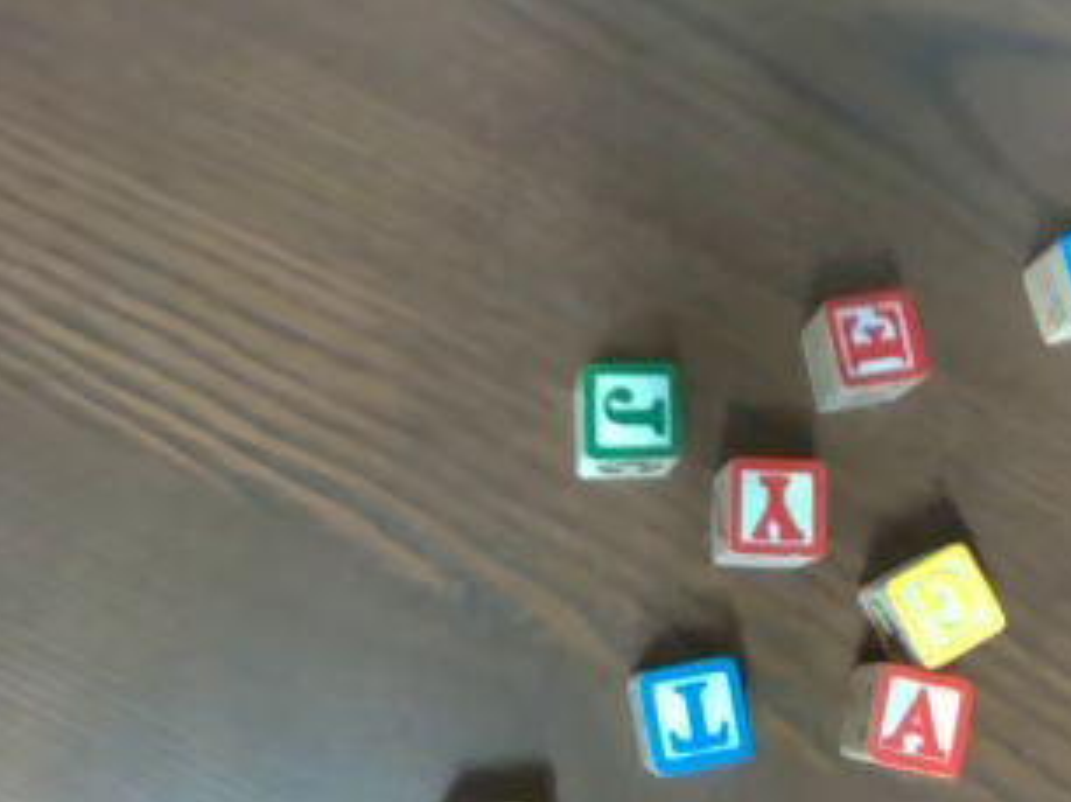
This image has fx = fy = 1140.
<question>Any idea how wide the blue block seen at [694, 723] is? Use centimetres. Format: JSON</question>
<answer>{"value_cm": 3}</answer>
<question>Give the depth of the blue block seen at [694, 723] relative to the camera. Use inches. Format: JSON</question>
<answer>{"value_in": 13}</answer>
